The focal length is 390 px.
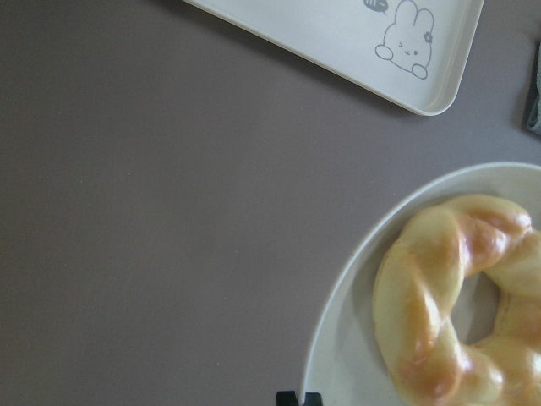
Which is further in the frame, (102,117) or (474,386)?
(102,117)

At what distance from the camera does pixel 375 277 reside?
175 mm

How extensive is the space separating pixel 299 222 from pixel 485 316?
0.17m

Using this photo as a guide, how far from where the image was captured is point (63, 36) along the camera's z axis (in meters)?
0.27

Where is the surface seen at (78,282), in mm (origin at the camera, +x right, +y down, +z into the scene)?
(-137, 55, 279)

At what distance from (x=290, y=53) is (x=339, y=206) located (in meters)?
0.14

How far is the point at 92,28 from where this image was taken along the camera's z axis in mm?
274

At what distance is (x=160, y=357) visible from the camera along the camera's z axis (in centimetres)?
30.1

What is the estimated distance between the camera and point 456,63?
374mm

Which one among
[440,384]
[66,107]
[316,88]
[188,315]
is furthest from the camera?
[316,88]

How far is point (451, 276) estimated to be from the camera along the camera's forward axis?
0.503 ft

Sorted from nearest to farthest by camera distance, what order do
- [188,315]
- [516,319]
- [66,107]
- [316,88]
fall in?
[516,319] → [66,107] → [188,315] → [316,88]

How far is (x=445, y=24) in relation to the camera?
14.69 inches

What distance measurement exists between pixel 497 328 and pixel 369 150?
0.655 feet

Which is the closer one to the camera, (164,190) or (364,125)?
(164,190)

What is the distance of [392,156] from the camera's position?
1.189 feet

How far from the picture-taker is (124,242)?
0.946ft

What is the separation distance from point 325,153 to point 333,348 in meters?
0.20

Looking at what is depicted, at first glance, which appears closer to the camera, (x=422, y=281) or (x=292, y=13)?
(x=422, y=281)

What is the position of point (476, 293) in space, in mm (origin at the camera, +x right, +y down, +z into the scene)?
(98, 42, 188)

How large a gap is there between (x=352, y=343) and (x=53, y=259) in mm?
213

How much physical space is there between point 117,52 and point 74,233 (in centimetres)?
13.2

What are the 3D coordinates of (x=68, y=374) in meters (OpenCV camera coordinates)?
(-0.144, 0.121, 0.280)
